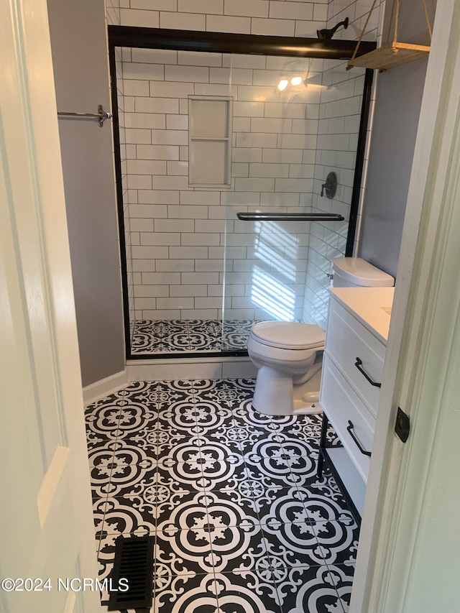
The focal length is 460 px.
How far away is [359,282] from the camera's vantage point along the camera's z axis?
2186mm

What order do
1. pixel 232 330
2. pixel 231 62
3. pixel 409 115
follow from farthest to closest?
1. pixel 232 330
2. pixel 231 62
3. pixel 409 115

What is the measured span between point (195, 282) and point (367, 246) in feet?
4.88

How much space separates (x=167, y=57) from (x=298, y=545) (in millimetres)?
3000

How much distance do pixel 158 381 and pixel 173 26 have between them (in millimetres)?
2234

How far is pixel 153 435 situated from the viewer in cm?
242

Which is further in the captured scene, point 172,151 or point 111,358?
point 172,151

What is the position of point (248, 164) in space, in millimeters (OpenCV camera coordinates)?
(113, -875, 2832)

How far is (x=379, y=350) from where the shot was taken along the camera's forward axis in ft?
4.73

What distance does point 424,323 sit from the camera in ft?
2.68

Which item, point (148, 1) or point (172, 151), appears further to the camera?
point (172, 151)

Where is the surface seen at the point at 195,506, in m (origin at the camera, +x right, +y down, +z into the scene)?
(-0.14, 0.85, 1.95)

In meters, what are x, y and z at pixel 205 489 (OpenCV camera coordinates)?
(-0.11, 0.81, 2.05)

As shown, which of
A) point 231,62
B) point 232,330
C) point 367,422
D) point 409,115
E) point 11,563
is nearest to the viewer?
point 11,563

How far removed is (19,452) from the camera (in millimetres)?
563

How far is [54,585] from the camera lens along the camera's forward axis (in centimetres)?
69

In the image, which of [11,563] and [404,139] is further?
[404,139]

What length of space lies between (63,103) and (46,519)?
2.13m

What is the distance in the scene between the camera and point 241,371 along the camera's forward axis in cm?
305

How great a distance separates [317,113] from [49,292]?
253cm

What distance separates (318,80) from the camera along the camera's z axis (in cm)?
269

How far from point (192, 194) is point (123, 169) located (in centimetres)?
54

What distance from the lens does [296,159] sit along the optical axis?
290cm
